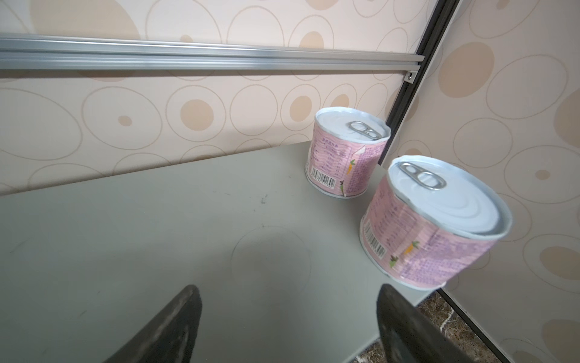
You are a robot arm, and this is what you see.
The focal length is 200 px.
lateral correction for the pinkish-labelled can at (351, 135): right
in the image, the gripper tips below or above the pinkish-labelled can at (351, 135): below
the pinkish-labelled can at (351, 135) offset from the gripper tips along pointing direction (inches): 5
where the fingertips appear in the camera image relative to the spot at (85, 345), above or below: above
